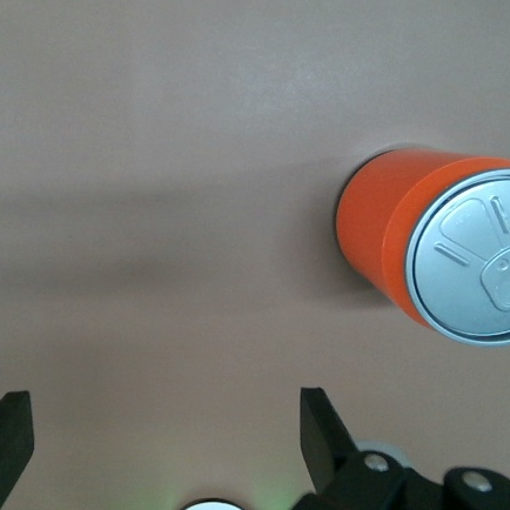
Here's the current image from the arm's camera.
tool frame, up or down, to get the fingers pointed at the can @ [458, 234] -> up
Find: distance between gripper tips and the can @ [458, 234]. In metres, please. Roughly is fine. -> 0.34 metres
